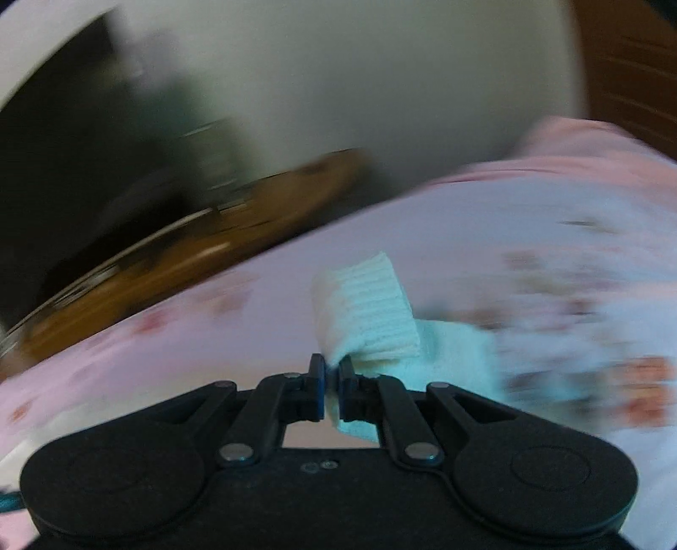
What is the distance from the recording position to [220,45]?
29.68 inches

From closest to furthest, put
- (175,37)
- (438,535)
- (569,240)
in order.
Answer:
1. (438,535)
2. (569,240)
3. (175,37)

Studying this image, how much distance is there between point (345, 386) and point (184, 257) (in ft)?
2.64

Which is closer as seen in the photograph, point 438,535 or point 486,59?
point 438,535

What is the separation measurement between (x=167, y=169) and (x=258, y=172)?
1.212 feet

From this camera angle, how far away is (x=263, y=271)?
44.6 centimetres

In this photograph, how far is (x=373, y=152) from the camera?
107.8cm

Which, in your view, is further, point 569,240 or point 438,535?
point 569,240

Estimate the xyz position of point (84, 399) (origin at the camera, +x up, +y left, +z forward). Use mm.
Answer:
(-171, 371, 349)

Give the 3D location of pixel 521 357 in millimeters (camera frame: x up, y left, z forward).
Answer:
(-59, -162, 225)

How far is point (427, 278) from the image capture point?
33.2 cm

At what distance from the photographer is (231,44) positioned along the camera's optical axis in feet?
2.50

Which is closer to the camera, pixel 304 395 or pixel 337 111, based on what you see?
pixel 304 395

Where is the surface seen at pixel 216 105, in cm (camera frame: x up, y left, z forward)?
(60.3, 37.7, 87.5)

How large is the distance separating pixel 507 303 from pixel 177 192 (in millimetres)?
836

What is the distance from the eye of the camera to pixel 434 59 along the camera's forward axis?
897 millimetres

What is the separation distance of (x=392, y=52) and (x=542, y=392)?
1.14m

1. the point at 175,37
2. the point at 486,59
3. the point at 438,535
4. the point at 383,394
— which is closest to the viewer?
the point at 438,535

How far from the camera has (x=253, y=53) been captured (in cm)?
79.7

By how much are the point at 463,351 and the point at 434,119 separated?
1.09 metres

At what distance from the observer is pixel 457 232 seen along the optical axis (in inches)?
14.67

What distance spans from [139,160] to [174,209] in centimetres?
18.1

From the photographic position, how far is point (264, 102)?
0.91m
